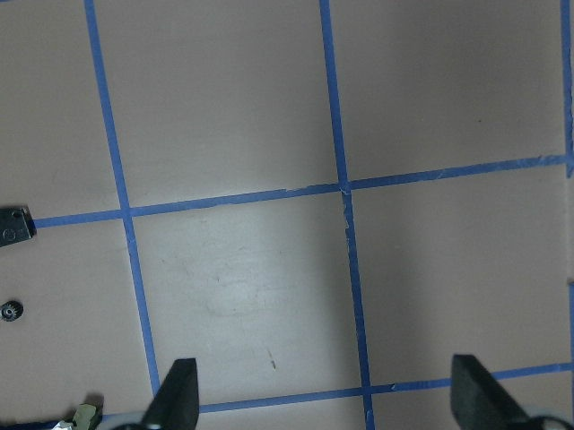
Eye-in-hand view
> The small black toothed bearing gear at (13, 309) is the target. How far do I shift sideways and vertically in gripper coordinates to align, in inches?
12.7 inches left; 3.1 inches down.
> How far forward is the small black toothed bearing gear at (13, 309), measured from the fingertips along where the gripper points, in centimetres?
29.2 centimetres.
